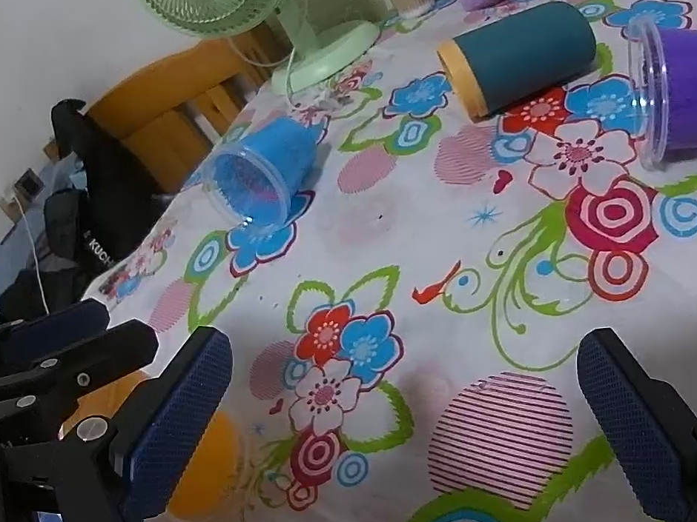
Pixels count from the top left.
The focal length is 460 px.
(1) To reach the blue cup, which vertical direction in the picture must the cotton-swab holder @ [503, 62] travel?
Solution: down
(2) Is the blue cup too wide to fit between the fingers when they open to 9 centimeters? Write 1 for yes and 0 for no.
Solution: 0
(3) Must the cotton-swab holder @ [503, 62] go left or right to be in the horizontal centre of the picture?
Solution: left
